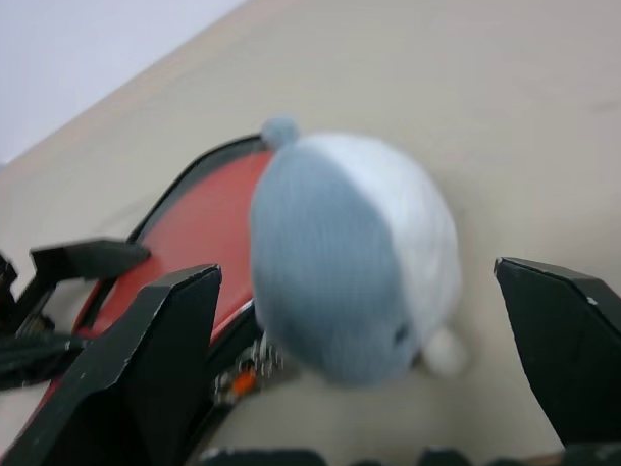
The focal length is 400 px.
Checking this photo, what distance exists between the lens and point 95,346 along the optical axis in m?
0.065

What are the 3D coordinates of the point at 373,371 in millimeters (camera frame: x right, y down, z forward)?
(18, 38, 111)

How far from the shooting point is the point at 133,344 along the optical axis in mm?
64

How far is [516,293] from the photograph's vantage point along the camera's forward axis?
9.7cm

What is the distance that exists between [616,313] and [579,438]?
0.080 feet

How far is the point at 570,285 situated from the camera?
0.077m

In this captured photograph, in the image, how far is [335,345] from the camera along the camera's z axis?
10.4 cm

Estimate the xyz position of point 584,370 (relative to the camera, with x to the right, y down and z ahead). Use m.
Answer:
(0.049, 0.025, 0.071)

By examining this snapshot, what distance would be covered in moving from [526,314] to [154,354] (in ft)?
0.262

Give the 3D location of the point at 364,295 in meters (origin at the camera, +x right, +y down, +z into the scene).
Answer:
(0.013, 0.015, 0.095)

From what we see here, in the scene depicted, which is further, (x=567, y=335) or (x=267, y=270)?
(x=267, y=270)

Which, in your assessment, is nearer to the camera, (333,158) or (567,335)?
(567,335)

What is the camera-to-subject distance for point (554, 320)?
0.262 ft

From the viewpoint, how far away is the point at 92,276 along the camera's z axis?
267 millimetres

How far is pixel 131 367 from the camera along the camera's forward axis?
61mm

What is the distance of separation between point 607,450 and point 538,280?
0.042 m

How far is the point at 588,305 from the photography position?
7.1cm

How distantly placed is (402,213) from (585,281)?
0.041 metres

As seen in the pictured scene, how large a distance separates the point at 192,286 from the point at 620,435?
0.082 m

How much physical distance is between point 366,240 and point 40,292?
0.246m

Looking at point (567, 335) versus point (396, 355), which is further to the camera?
point (396, 355)
